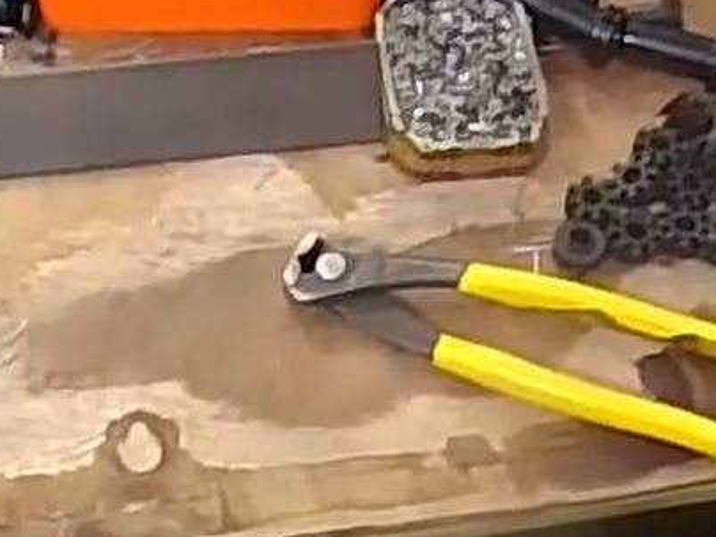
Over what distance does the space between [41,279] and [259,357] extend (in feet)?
0.276

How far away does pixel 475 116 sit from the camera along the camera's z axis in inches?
19.54

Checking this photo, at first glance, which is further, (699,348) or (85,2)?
(85,2)

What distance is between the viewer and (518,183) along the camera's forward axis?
49.3 cm

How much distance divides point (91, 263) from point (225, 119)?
0.259 ft

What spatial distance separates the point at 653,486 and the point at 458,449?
0.207 ft

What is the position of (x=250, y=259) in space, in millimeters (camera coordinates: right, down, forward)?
(-38, -3, 472)

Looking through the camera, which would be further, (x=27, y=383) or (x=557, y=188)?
(x=557, y=188)

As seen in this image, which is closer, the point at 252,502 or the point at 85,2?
the point at 252,502

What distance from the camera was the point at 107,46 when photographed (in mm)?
541

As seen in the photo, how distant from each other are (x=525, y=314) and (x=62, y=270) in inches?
6.46

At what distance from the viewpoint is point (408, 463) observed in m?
0.424

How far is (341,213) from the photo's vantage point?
487mm

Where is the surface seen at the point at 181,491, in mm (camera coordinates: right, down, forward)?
(-55, 70, 417)

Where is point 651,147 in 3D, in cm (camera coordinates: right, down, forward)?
(11.0, -4.5, 48.9)

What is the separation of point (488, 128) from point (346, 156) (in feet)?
0.179

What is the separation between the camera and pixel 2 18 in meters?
0.539

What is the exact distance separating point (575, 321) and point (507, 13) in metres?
0.137

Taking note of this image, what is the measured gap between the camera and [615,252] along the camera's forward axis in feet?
1.535

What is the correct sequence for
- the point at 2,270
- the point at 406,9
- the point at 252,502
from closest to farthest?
the point at 252,502, the point at 2,270, the point at 406,9

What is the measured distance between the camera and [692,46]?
20.20 inches

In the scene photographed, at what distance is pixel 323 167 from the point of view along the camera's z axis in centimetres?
49.4

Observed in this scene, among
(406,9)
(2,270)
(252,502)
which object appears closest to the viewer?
(252,502)
